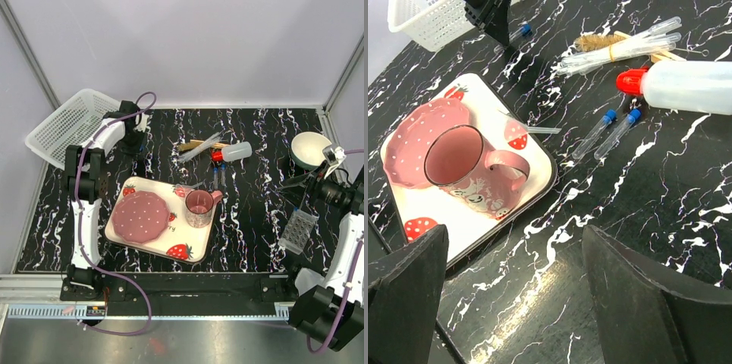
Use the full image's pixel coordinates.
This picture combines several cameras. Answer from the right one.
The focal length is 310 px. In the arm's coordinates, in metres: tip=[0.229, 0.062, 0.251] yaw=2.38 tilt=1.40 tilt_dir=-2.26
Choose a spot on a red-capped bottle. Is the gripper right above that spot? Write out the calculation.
Red-capped bottle: at (692, 86)
Spot straight below the gripper: (602, 307)
Offset right in the image ~ 0.148 m
Offset up in the image ~ 0.230 m
Image right, in the arm's axes = (cos(yaw), sin(yaw)) = (cos(2.38), sin(2.38)) = (-0.724, 0.690)
Image up, in the arm's axes = (-sin(yaw), cos(yaw)) = (-0.690, -0.724)
Move = offset right * image right + offset up * image up = 0.148 * (-0.724, 0.690) + 0.230 * (-0.690, -0.724) = (-0.266, -0.064) m
Goal = tip + move = (0.229, 0.062) + (-0.266, -0.064) = (-0.037, -0.002) m
Distance to move = sqrt((-0.266)**2 + (-0.064)**2) = 0.274 m
Lined up (within 0.02 m)? 0.274 >= 0.02, so no
